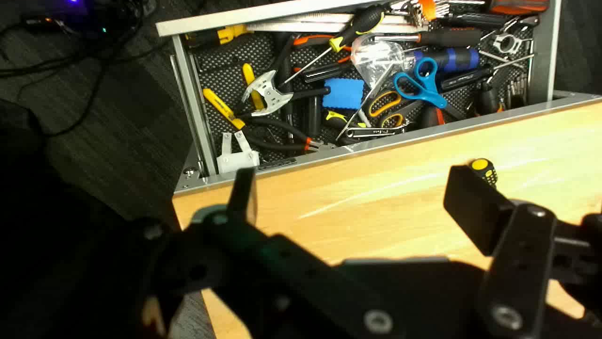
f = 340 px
### Figure out whether the surface at (87, 124) or the surface at (211, 232) is nearer the camera.
surface at (211, 232)

### How far from the surface at (304, 141) is the surface at (211, 232)? In mm, please. Number only.
528

### please estimate depth for the surface at (355, 308)
In mm, please. Number only.
69

### What is the direct line distance between the surface at (188, 207) and the surface at (121, 132)? In mm, please. Number only.
842

### Could you estimate how far the surface at (488, 221) is from the camera? In mm, please. Number only.
124

### depth of the surface at (121, 132)
In mm, please. Number only.
1197

### How far is the surface at (304, 141) from me, looking through this camera? In mm, please. Number only.
627

### Please tell me the depth of the surface at (188, 207) as seen from the camera. In mm, please. Number only.
514

